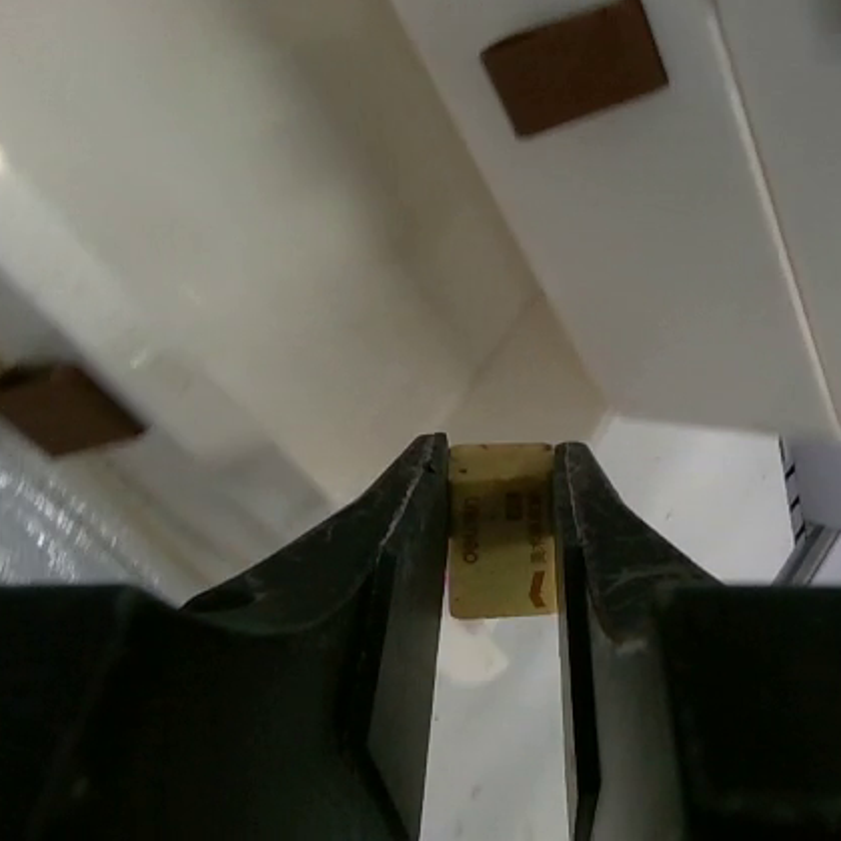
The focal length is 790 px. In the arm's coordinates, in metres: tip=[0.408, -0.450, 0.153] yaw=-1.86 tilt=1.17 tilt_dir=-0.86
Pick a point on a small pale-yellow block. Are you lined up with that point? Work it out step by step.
Small pale-yellow block: pixel (503, 557)
Going straight down, the gripper lands at: (503, 456)
Gap right in the picture ≈ -0.003 m
Gap up in the picture ≈ -0.019 m
Picture right, in the arm's axes = (cos(yaw), sin(yaw)) = (cos(-1.86), sin(-1.86)) = (-0.285, -0.958)
Picture up, in the arm's axes = (-sin(yaw), cos(yaw)) = (0.958, -0.285)
Move = gap right * picture right + gap up * picture up = -0.003 * (-0.285, -0.958) + (-0.019) * (0.958, -0.285) = (-0.017, 0.008) m
Goal = tip + move = (0.408, -0.450) + (-0.017, 0.008) = (0.391, -0.442) m
Distance to move = sqrt((-0.017)^2 + 0.008^2) = 0.019 m
Lined up (within 0.02 m)? 0.019 < 0.02, so yes
